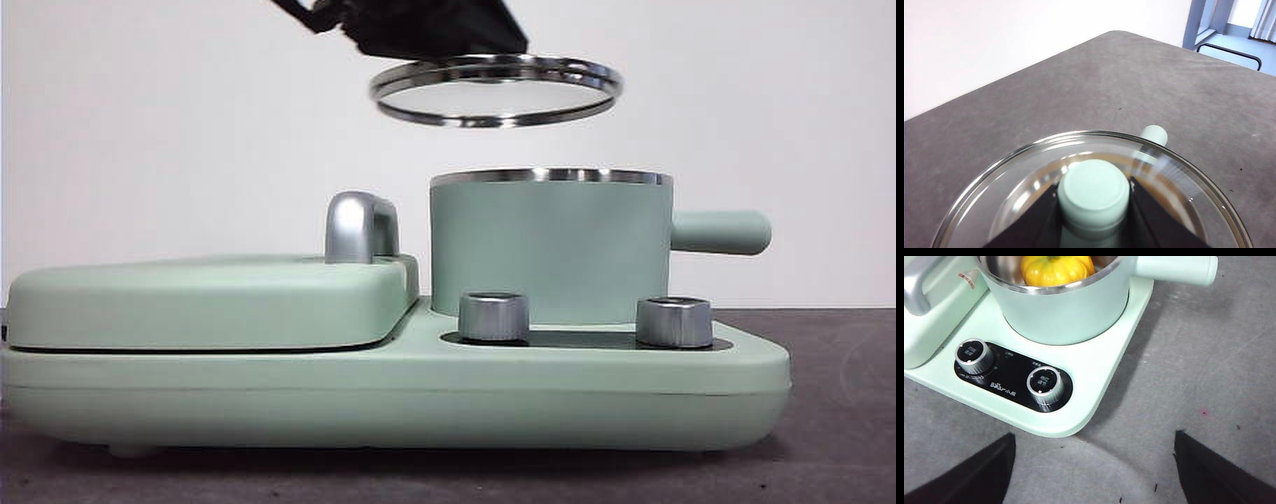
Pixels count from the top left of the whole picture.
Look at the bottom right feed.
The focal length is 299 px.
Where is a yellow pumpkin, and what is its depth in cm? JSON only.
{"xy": [1056, 262], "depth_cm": 31.8}
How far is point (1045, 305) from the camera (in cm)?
27.2
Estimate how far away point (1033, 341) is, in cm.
33.2
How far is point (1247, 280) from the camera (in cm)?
42.8
